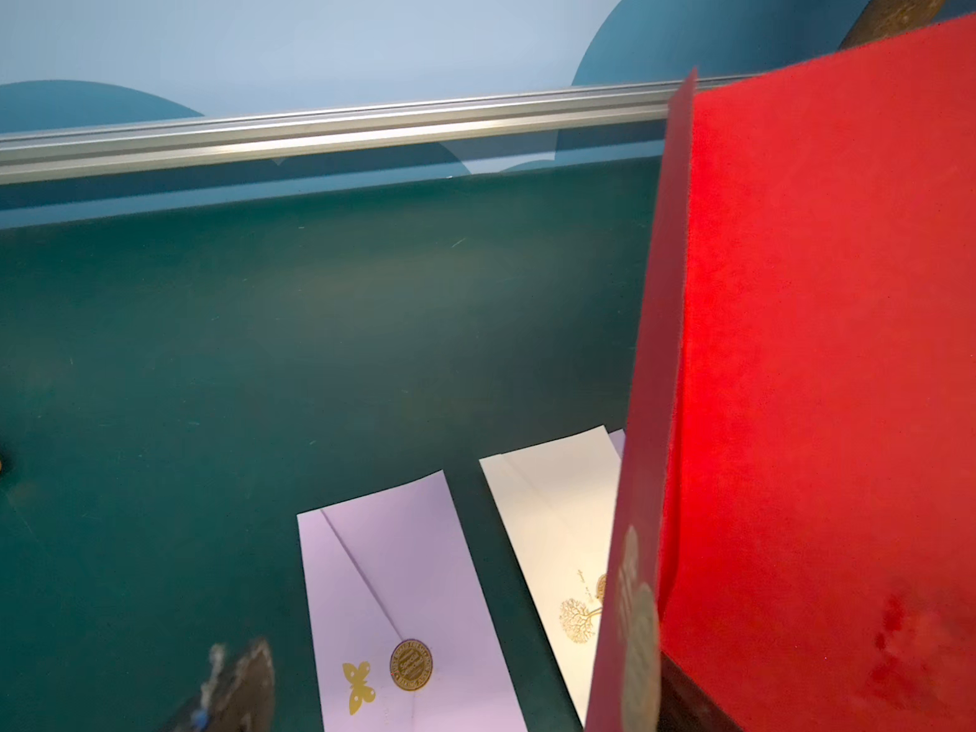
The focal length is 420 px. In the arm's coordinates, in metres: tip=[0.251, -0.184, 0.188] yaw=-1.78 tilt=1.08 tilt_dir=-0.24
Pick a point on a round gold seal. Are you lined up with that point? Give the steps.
Round gold seal: at (410, 656)
Spot straight below the gripper: (433, 688)
Offset right in the image ≈ -0.014 m
Offset up in the image ≈ 0.016 m
Image right, in the arm's axes = (cos(yaw), sin(yaw)) = (cos(-1.78), sin(-1.78)) = (-0.208, -0.978)
Image up, in the arm's axes = (-sin(yaw), cos(yaw)) = (0.978, -0.208)
Move = offset right × image right + offset up × image up = -0.014 × (-0.208, -0.978) + 0.016 × (0.978, -0.208) = (0.019, 0.010) m
Goal = tip + move = (0.251, -0.184) + (0.019, 0.010) = (0.270, -0.174) m
Length of the move = √(0.019² + 0.010²) = 0.021 m
Lined up (within 0.02 m)? 0.021 ≥ 0.02, so no
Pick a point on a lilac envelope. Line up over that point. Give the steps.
Lilac envelope: at (389, 568)
Spot straight below the gripper: (433, 688)
Offset right in the image ≈ -0.030 m
Offset up in the image ≈ 0.063 m
Image right, in the arm's axes = (cos(yaw), sin(yaw)) = (cos(-1.78), sin(-1.78)) = (-0.208, -0.978)
Image up, in the arm's axes = (-sin(yaw), cos(yaw)) = (0.978, -0.208)
Move = offset right × image right + offset up × image up = -0.030 × (-0.208, -0.978) + 0.063 × (0.978, -0.208) = (0.068, 0.016) m
Goal = tip + move = (0.251, -0.184) + (0.068, 0.016) = (0.319, -0.168) m
Length of the move = √(0.068² + 0.016²) = 0.070 m
Lined up already (within 0.02 m)? 0.070 ≥ 0.02, so no
